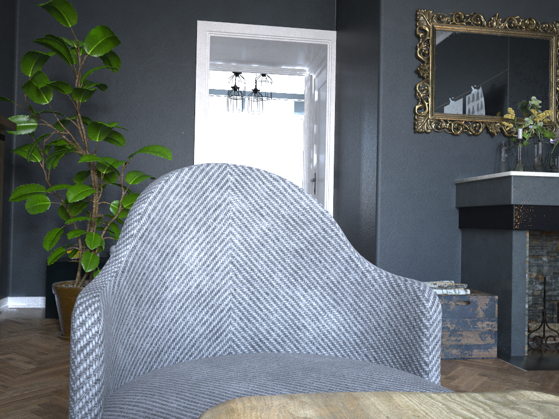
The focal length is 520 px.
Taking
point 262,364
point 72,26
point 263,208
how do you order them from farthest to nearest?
1. point 72,26
2. point 263,208
3. point 262,364

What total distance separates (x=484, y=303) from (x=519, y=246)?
368 millimetres

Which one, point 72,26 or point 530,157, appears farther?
point 72,26

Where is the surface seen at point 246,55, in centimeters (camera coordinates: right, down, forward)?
(-30, -143, 489)

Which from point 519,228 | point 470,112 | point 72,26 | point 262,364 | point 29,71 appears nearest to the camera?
point 262,364

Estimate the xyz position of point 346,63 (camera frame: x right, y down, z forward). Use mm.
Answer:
(512, -1117, 4004)

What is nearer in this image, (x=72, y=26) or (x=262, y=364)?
(x=262, y=364)

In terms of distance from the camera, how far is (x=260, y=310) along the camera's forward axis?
112 cm

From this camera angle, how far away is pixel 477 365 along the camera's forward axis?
256 centimetres

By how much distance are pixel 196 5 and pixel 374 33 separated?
5.33 ft

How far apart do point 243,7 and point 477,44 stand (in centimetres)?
191

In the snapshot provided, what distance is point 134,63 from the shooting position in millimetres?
4134

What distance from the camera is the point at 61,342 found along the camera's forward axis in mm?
2858

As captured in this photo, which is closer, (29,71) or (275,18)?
(29,71)

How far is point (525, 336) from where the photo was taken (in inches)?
109

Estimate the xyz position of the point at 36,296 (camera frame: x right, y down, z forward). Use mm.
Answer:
(-1854, 661, 3990)

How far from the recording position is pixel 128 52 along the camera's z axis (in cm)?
413

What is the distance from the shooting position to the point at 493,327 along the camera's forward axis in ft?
8.80

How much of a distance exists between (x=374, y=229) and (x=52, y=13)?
7.48ft

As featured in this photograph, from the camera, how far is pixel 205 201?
3.62ft

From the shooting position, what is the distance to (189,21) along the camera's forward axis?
13.8 ft

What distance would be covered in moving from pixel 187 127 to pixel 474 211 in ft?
7.50

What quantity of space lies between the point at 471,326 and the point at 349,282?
183cm
